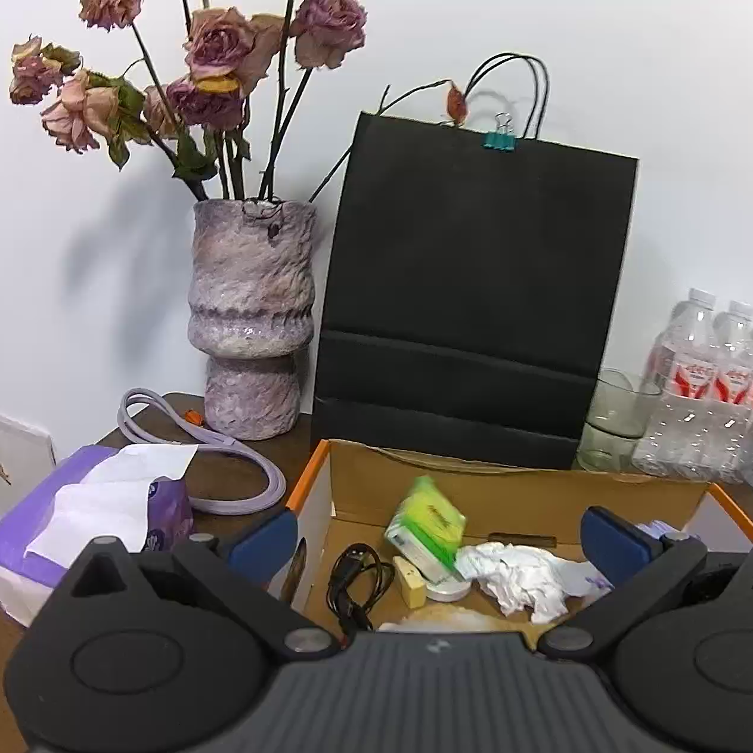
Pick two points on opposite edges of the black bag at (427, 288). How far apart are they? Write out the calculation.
Real size ≈ 25.0 cm
Edge pixels: (328, 273), (610, 317)
Size in the image = √((610 - 328)² + (317 - 273)²) = 285 px
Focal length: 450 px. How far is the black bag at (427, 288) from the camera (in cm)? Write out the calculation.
Distance from the camera = focal length × real size / size in the image = 450 × 25.0 / 285 = 39.5 cm
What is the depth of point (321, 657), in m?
0.056
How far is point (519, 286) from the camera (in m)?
0.373
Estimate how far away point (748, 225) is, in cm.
43.0
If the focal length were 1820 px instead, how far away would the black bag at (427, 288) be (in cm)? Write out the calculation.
Distance from the camera = focal length × real size / size in the image = 1820 × 25.0 / 285 = 159.6 cm
